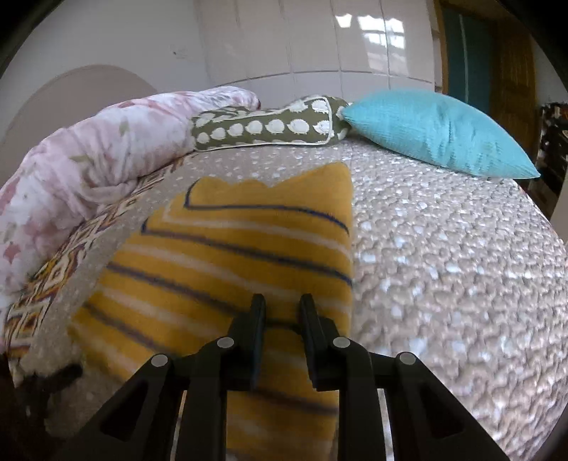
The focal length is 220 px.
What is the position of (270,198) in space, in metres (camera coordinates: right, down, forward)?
(-0.008, -0.039, 0.182)

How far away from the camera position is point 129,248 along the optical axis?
0.150 meters

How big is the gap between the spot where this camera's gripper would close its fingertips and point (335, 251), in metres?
0.048

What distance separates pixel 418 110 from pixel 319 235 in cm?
34.6

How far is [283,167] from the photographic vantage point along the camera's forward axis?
385mm

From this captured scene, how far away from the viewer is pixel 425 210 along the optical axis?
238 millimetres

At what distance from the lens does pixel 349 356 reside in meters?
0.068

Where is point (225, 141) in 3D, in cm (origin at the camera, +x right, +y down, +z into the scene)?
(-13.6, -25.6, 48.7)

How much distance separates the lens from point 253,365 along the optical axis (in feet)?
0.229

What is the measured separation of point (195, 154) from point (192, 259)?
0.559 m

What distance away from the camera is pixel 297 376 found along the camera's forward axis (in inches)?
3.61

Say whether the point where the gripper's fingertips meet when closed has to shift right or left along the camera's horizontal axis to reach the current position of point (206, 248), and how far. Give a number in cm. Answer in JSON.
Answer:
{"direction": "left", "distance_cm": 5.1}

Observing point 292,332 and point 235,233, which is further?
point 235,233

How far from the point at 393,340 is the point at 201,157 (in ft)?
1.849

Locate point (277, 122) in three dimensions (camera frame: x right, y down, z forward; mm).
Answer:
(-5, -256, 406)

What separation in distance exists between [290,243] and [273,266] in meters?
0.021

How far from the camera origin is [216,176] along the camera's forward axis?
0.395m

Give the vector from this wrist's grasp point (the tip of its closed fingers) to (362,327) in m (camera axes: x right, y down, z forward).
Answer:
(0.060, 0.024, 0.015)

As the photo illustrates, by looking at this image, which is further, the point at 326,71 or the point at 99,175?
the point at 326,71

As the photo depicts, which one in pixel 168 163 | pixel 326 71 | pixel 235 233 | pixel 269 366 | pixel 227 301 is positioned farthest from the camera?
pixel 326 71

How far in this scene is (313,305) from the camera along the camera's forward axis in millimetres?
104

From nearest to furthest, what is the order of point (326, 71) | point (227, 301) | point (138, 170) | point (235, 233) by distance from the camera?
1. point (227, 301)
2. point (235, 233)
3. point (138, 170)
4. point (326, 71)

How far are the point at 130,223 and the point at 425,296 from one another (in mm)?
423

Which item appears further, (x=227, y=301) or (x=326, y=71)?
(x=326, y=71)

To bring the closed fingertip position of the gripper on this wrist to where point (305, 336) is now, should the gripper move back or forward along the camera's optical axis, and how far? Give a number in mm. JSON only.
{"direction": "back", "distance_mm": 42}

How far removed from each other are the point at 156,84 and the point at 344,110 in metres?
1.704

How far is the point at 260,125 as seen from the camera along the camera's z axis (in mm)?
427
